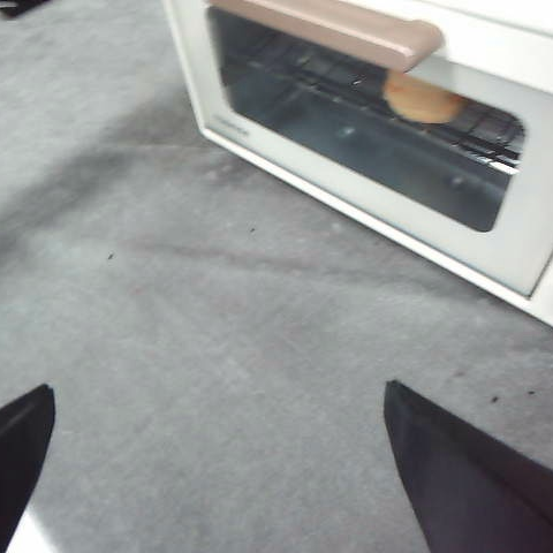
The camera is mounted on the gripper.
### Check whether the handle lies right of the TCP. True or false?
True.

### I need to point straight at the bread. How much left/right, how much up/down?
123 mm right, 56 mm up.

### Report the depth value at the handle.
233 mm.

### What is the forward (approach-axis) distance from the jaw tips to the bread?
236 mm.

